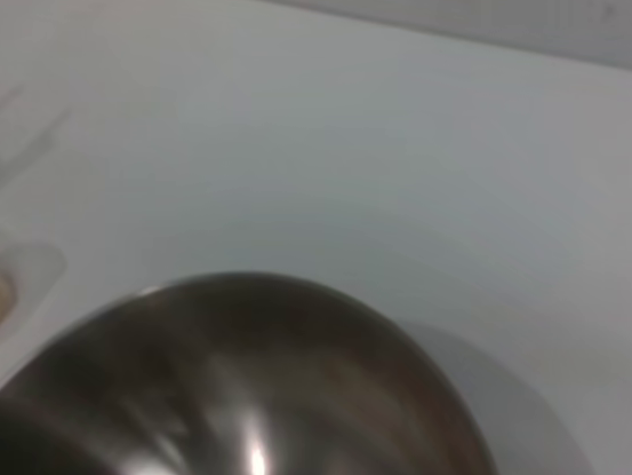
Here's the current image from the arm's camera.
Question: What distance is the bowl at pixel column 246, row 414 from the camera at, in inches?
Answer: About 12.2 inches.

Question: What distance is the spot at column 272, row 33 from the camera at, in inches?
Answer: About 20.0 inches.

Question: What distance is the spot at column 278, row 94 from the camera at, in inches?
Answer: About 18.4 inches.

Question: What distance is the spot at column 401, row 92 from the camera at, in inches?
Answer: About 17.2 inches.

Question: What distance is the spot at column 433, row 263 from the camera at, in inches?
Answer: About 14.1 inches.

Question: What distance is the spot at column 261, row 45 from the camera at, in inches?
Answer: About 19.8 inches.

